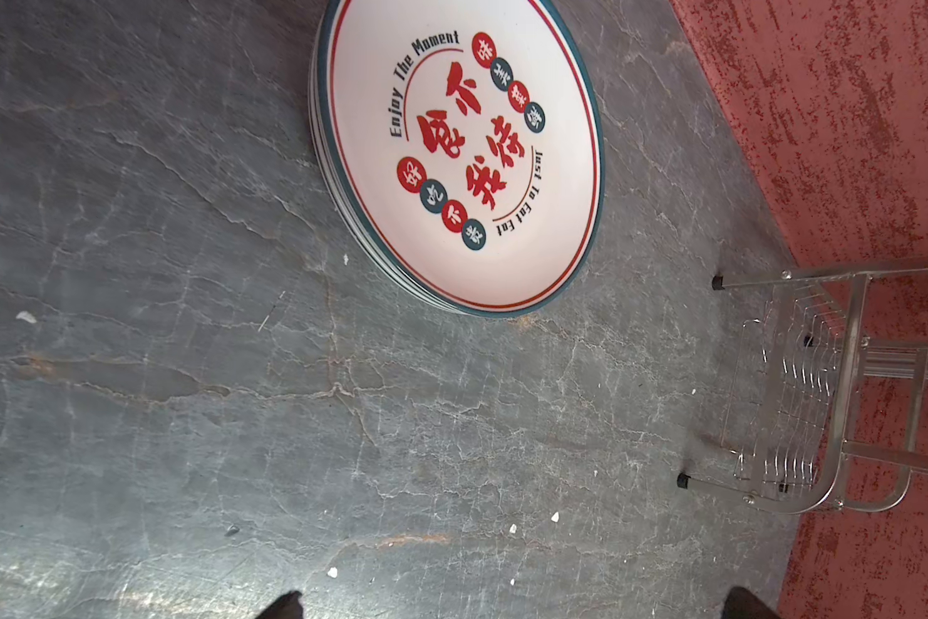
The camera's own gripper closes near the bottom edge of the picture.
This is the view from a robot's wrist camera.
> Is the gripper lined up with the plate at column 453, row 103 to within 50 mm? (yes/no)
No.
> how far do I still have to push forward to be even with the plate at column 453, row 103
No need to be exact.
About 0.24 m.
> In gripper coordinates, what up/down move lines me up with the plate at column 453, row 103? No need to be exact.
Up: 0.11 m.
